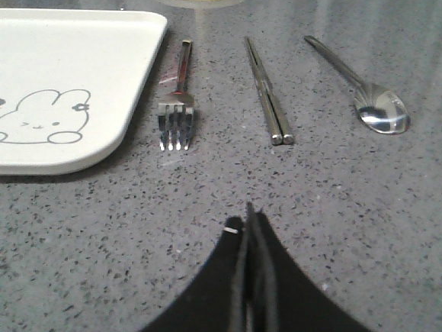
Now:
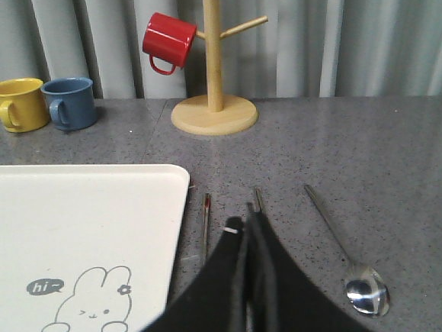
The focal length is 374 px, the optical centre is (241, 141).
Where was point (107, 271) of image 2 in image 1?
[61, 93]
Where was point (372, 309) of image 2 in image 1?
[388, 129]
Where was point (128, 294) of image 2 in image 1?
[85, 111]
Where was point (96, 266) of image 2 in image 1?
[47, 89]
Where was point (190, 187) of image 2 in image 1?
[169, 34]
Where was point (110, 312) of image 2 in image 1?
[61, 124]
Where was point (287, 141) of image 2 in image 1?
[284, 6]
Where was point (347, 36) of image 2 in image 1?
out of view
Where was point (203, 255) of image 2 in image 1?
[182, 84]
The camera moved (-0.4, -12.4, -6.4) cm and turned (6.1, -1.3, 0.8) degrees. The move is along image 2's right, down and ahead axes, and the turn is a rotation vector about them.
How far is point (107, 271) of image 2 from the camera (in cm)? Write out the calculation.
In image 1: (61, 93)
Lens distortion: small
Without the rotation = (61, 93) rotated by (-6.1, 1.3, -0.8) degrees = (72, 136)
Disparity in y = 136 - 271 = -135 px
Pixels from centre = 136 - 141 = -5 px
Depth = (focal length * move down - pixels from centre * move ahead) / disparity = (374 * (-12.4) - (-5) * (-6.4)) / (-135) = (-4637.6 - 32) / (-135) = -4669.6 / (-135) = 34.6 cm
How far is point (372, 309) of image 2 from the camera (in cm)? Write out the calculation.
In image 1: (388, 129)
Lens distortion: small
Without the rotation = (388, 129) rotated by (-6.1, 1.3, -0.8) degrees = (398, 167)
Disparity in y = 167 - 309 = -142 px
Pixels from centre = 167 - 141 = 26 px
Depth = (focal length * move down - pixels from centre * move ahead) / disparity = (374 * (-12.4) - 26 * (-6.4)) / (-142) = (-4637.6 - (-166.4)) / (-142) = -4471.2 / (-142) = 31.5 cm
